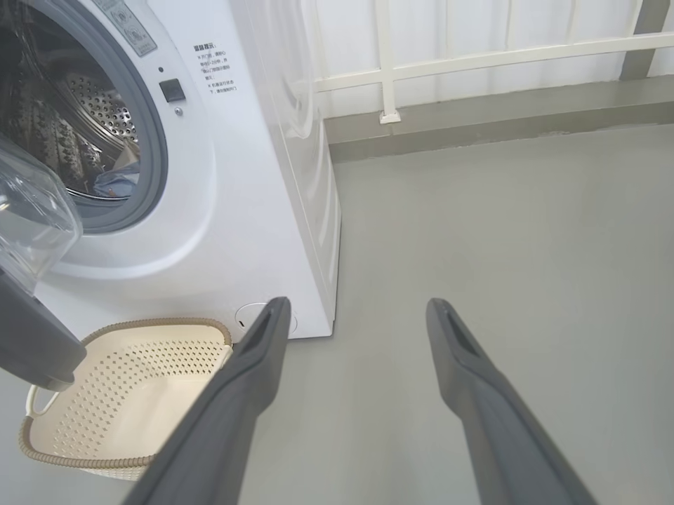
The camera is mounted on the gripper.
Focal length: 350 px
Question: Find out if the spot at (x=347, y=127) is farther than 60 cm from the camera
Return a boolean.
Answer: true

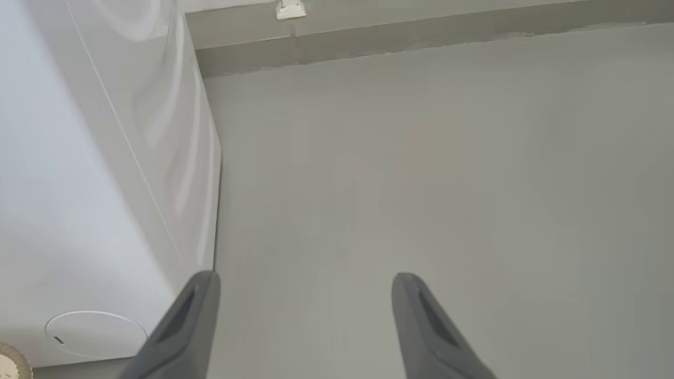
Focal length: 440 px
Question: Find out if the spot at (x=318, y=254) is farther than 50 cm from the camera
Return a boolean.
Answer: true

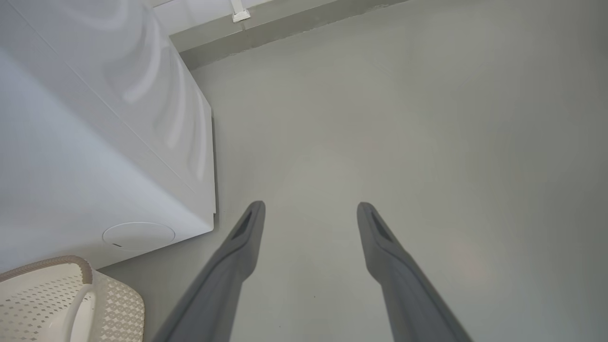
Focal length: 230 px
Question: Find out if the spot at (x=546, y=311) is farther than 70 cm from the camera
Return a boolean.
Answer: false

